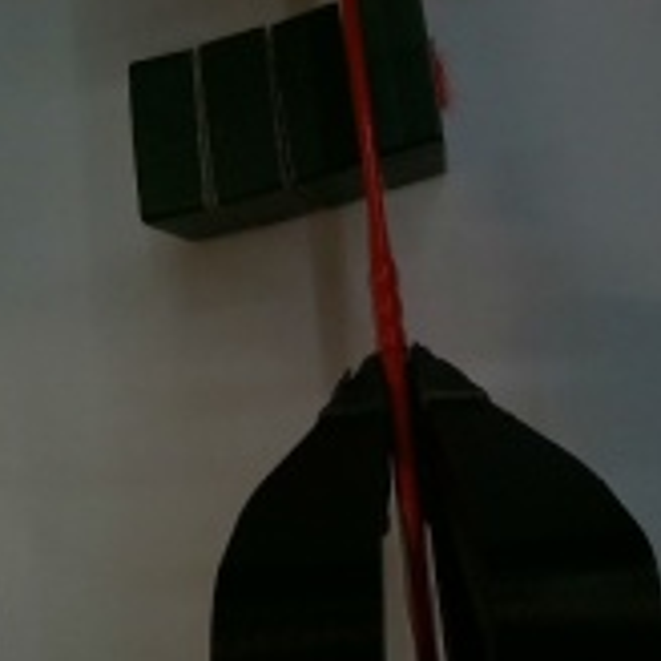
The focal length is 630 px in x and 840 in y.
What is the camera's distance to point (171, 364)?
0.232m

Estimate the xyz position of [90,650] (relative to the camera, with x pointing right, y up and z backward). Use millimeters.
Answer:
(-87, -87, -235)

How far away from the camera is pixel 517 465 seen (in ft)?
0.291

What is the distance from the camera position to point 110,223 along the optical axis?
0.786 ft

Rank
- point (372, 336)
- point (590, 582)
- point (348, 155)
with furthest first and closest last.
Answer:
point (372, 336)
point (348, 155)
point (590, 582)

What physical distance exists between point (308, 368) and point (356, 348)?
1.8 cm

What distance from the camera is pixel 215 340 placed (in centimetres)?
22.9

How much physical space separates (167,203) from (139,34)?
0.076 m

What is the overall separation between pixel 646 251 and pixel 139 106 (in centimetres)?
16.5

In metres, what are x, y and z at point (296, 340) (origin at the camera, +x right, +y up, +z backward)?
(-0.012, -0.003, -0.223)

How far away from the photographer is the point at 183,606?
228 millimetres

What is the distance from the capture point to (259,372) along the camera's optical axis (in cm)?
22.5

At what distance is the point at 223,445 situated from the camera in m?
0.227

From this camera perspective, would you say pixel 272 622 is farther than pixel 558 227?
No

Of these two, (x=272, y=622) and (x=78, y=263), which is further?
(x=78, y=263)

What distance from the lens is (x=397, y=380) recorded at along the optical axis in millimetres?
120

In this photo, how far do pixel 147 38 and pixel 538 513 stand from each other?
211 millimetres

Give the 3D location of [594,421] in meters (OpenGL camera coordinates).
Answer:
(0.087, -0.022, -0.201)

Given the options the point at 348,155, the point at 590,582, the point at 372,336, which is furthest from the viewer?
the point at 372,336

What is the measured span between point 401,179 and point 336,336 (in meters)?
0.046

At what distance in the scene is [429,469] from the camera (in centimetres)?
10.9

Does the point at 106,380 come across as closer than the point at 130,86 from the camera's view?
No

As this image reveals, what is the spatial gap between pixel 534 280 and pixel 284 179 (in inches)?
3.41
